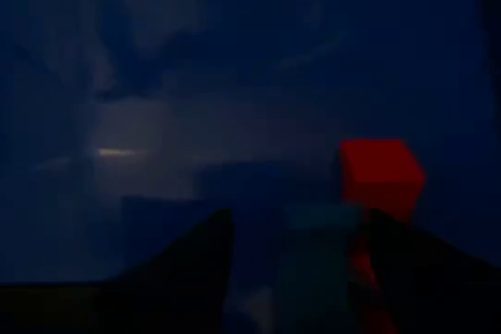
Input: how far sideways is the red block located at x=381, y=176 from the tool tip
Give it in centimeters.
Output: 3.3 centimeters to the right
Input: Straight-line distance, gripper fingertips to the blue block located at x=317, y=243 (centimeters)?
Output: about 1.1 centimeters
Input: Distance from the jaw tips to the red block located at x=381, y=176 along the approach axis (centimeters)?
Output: about 1.1 centimeters
